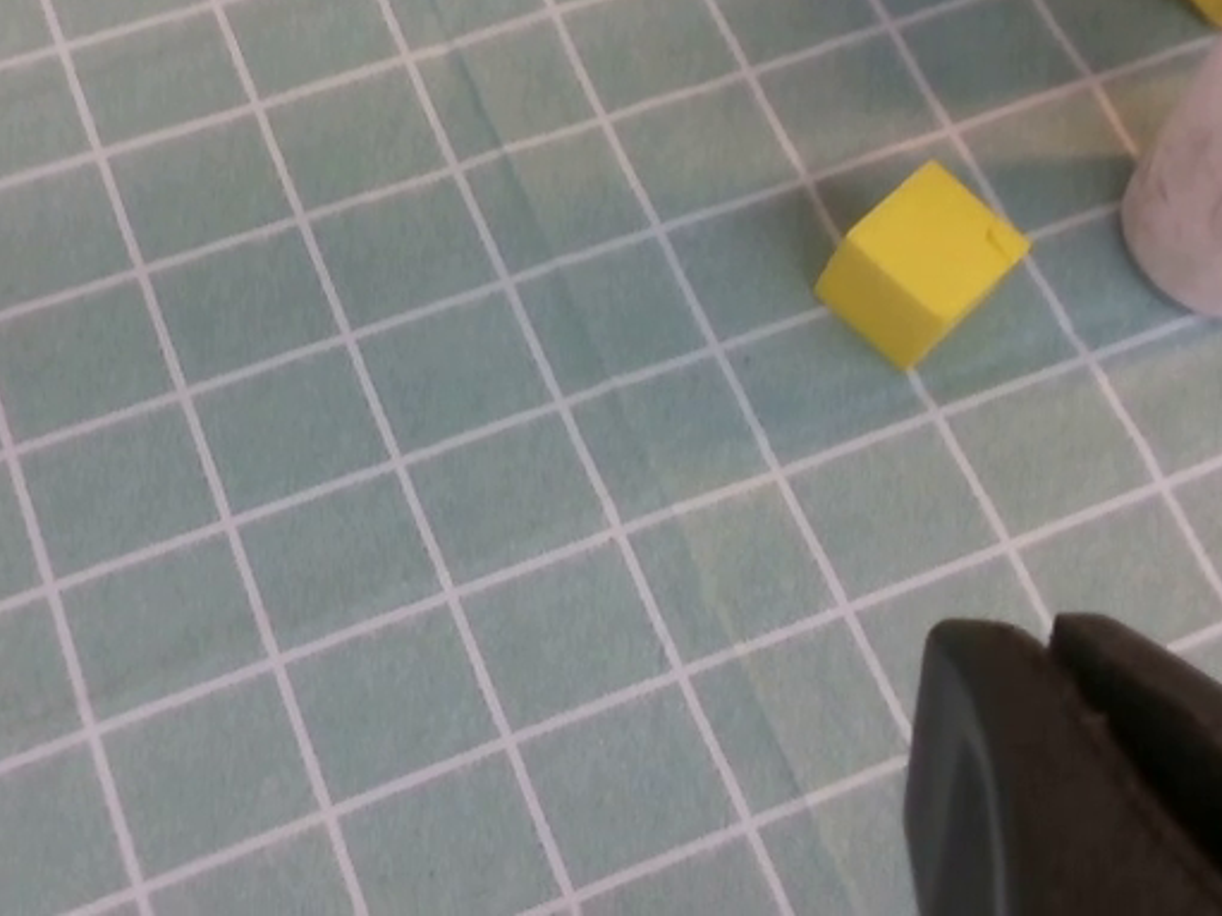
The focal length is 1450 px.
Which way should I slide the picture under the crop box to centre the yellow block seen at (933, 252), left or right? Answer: left
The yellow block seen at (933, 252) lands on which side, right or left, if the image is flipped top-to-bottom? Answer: right
